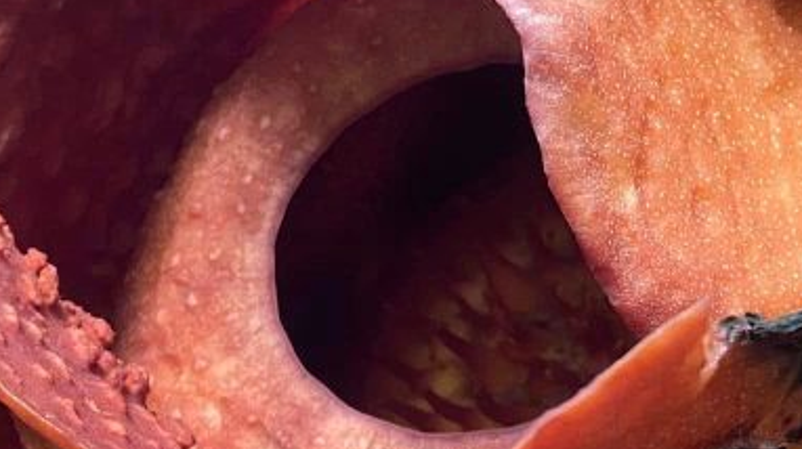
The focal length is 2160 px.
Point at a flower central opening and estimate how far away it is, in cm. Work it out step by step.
Location: (441, 263)
Edge pixels: (387, 101), (498, 426)
Span in pixels = sqrt((498 - 387)^2 + (426 - 101)^2) = 343 px
Physical span: about 12.2 cm
Distance = focal length * physical span / span in pixels = 2160 * 12.2 / 343 = 76.8 cm
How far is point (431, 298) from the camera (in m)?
0.773
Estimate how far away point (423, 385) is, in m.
0.752
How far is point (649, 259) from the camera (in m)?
0.541
